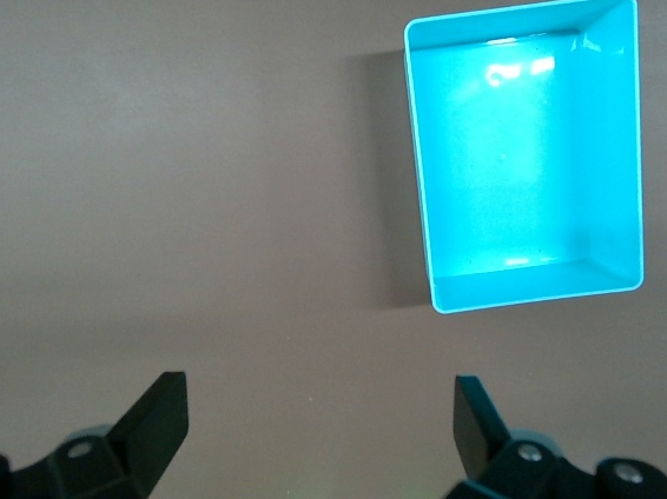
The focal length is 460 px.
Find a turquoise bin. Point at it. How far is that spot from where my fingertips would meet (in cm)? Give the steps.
Where the fingertips would meet: pixel (325, 384), depth ~ 16.4 cm
Turquoise bin: pixel (523, 92), depth ~ 57.5 cm
Ahead = object depth - fingertip depth = 57.5 - 16.4 = 41.1 cm
Right of the fingertips ~ 22.4 cm
Down from the fingertips ~ -22.0 cm
Total distance = sqrt(ahead**2 + right**2 + down**2) = sqrt(41.1**2 + 22.4**2 + (-22.0)**2) = 51.7 cm
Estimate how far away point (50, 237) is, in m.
0.61
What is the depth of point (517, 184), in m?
0.59
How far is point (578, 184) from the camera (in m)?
0.59
